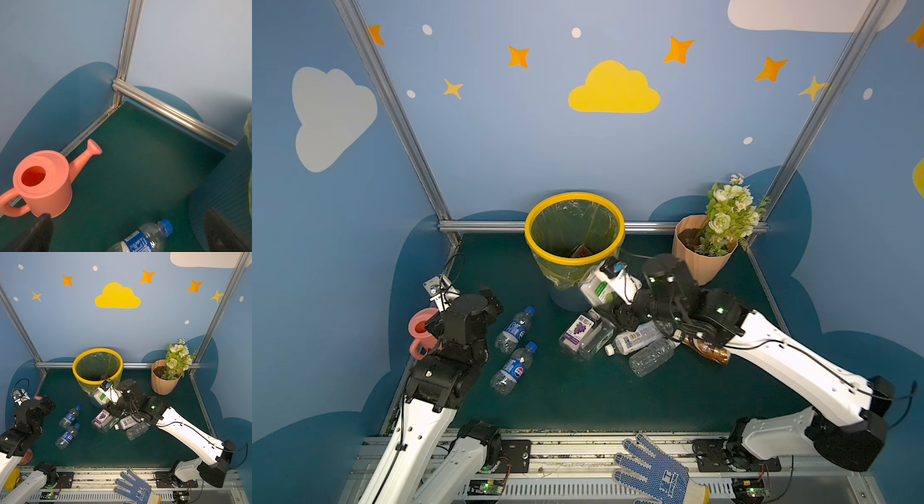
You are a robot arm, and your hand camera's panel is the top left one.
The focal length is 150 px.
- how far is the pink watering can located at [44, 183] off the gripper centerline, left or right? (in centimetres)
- 14.1 cm to the left
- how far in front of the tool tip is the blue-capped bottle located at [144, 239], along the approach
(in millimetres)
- 120 mm
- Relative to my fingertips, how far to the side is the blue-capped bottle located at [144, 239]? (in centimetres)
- 3.9 cm to the right
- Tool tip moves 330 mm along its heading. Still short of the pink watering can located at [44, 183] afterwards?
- No
